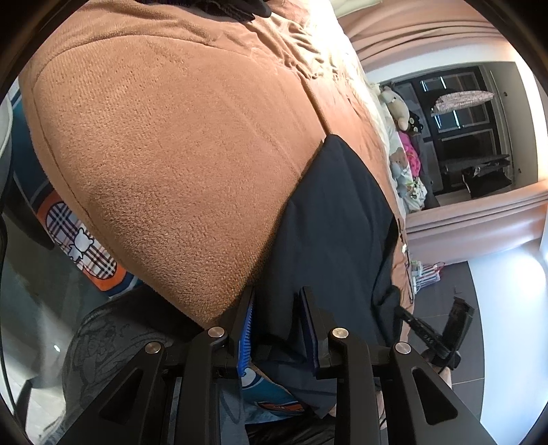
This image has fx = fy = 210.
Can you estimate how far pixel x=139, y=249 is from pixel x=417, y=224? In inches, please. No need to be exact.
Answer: approx 72 inches
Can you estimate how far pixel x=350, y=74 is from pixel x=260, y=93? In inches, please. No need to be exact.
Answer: approx 32 inches
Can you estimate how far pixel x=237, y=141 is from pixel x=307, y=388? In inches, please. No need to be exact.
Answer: approx 7 inches
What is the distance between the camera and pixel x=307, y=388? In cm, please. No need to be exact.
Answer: About 12 centimeters.
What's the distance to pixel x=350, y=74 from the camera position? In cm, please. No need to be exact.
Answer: Approximately 64 centimeters.
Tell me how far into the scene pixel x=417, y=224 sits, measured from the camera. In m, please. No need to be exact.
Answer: Estimated at 1.44 meters.
